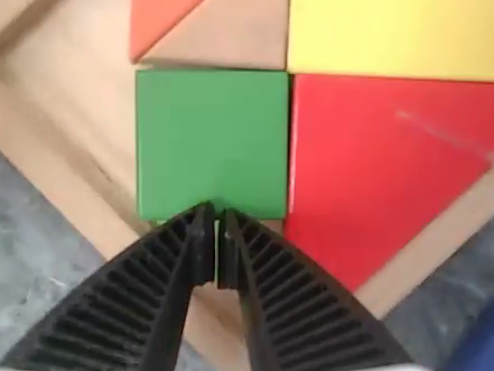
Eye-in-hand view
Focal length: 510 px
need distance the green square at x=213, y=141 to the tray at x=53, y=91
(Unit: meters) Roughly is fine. Approximately 0.04 m
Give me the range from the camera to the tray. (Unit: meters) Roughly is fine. Approximately 0.13 m
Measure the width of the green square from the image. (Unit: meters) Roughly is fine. Approximately 0.04 m
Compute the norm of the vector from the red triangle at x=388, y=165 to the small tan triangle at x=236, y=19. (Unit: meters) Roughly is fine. Approximately 0.05 m
